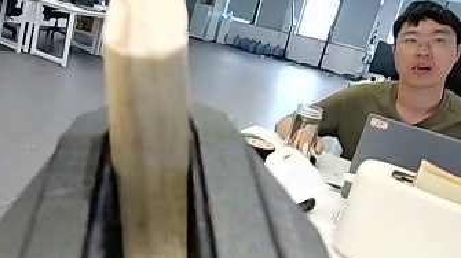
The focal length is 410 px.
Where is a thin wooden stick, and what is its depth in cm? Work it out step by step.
Location: (160, 235)
Edge pixels: (117, 178), (186, 177)
Span in the image = sqrt((186 - 117)^2 + (178 - 177)^2) = 69 px
Real span ≈ 1.2 cm
Depth = focal length * real span / span in the image = 410 * 1.2 / 69 = 7.1 cm
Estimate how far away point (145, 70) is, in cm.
6.5
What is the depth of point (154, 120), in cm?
6.8
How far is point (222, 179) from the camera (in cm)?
6.6
